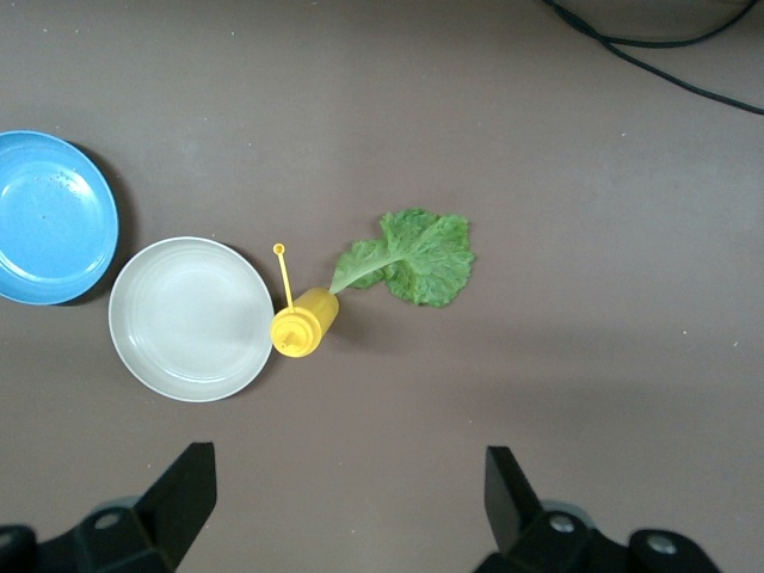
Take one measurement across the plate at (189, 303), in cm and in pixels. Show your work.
Physical size ≈ 19.7 cm
Edges: (191, 238), (191, 401)
Size in pixels = 401 - 238 = 163 px
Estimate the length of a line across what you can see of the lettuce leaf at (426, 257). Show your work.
Physical size ≈ 14.2 cm
Edges: (351, 247), (471, 263)
Size in pixels = sqrt((471 - 351)^2 + (263 - 247)^2) = 121 px
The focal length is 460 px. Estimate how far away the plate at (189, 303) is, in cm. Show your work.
Distance from the camera = focal length * physical size / size in pixels = 460 * 19.7 / 163 = 55.6 cm
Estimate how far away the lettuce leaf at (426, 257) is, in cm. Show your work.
Distance from the camera = focal length * physical size / size in pixels = 460 * 14.2 / 121 = 54.0 cm
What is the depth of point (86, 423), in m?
0.590
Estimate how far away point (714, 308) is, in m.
0.557
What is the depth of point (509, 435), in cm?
58.2
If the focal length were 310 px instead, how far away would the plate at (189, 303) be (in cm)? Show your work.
Distance from the camera = focal length * physical size / size in pixels = 310 * 19.7 / 163 = 37.5 cm
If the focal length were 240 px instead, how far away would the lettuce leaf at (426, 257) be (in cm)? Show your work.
Distance from the camera = focal length * physical size / size in pixels = 240 * 14.2 / 121 = 28.2 cm
